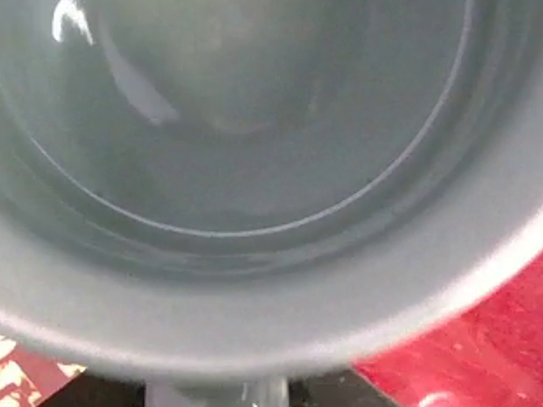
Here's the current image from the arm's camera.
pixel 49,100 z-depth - 5 inches
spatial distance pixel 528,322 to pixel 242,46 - 4 inches
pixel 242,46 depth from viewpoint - 5 inches
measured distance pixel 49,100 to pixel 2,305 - 3 inches
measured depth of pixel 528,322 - 7 inches
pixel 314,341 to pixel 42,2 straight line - 3 inches
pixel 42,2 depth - 5 inches
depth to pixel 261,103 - 5 inches
